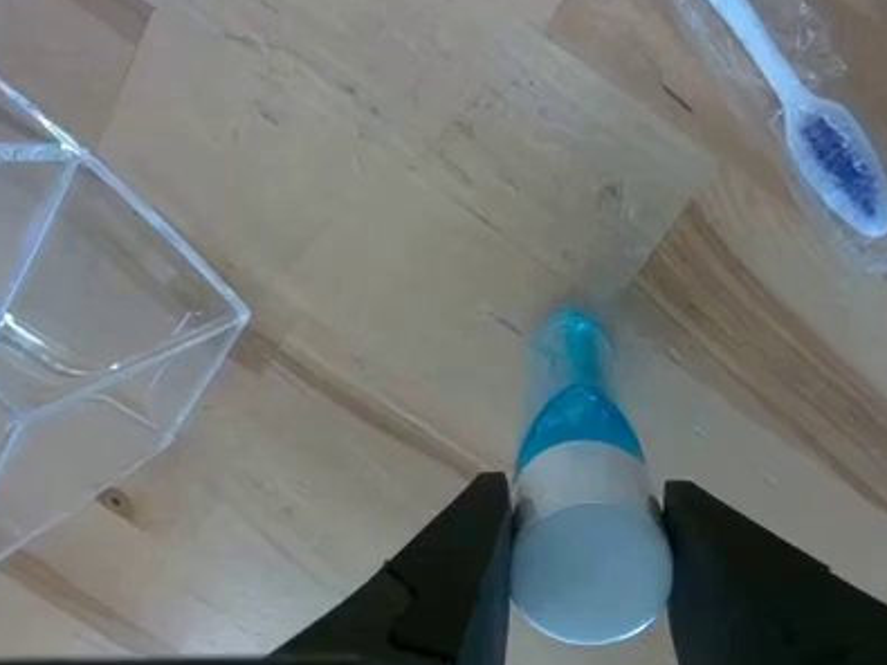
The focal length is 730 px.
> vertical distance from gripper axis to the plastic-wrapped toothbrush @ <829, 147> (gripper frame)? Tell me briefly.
Around 50 mm up, I think.
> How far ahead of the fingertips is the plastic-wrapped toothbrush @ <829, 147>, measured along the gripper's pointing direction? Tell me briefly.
Around 59 mm forward.
